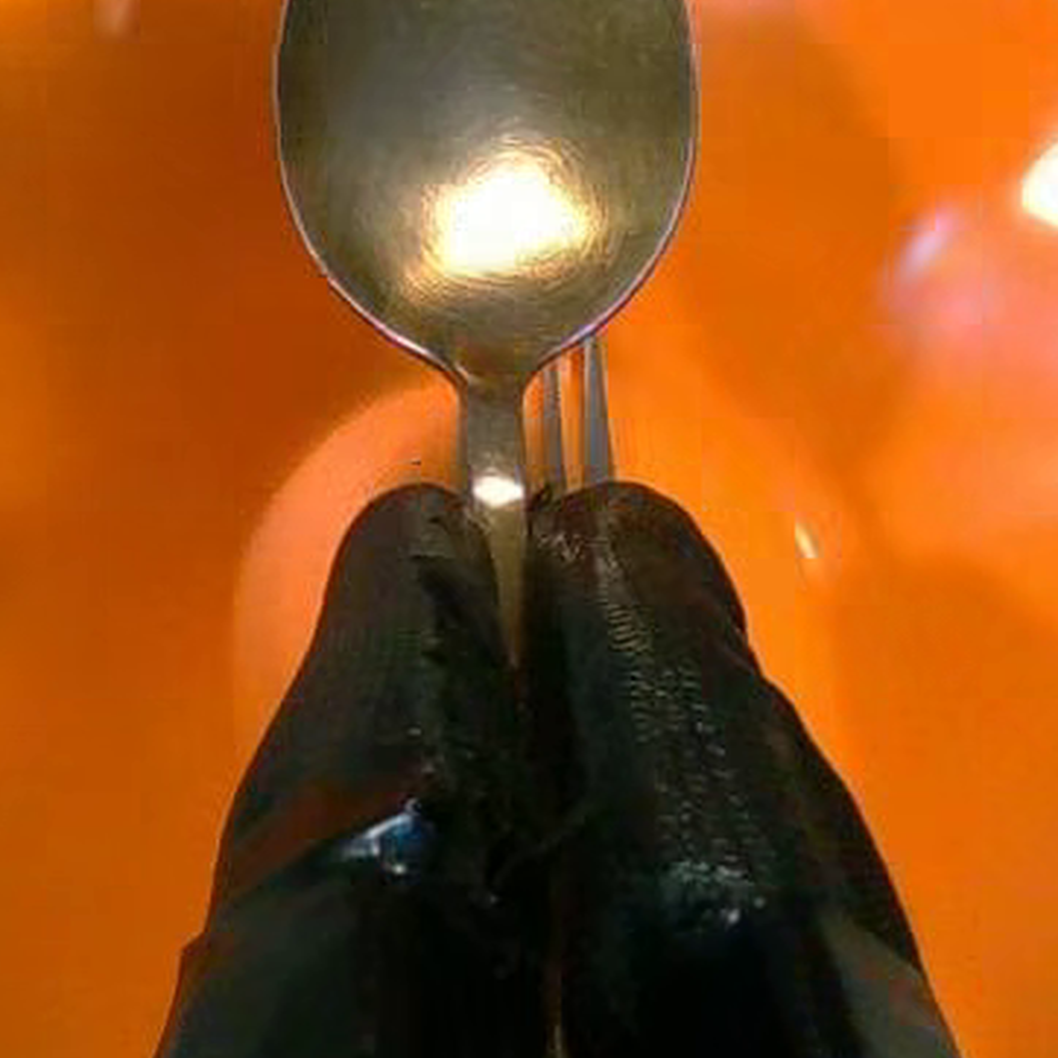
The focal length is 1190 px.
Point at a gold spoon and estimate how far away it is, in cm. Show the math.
Position in the image: (489, 115)
Edge pixels: (293, 207), (679, 207)
Apparent span = 679 − 293 = 386 px
True span ≈ 3.8 cm
Distance = focal length × true span / apparent span = 1190 × 3.8 / 386 = 11.7 cm
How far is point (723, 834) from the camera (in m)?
0.060
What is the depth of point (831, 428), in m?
0.184
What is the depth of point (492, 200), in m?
0.115
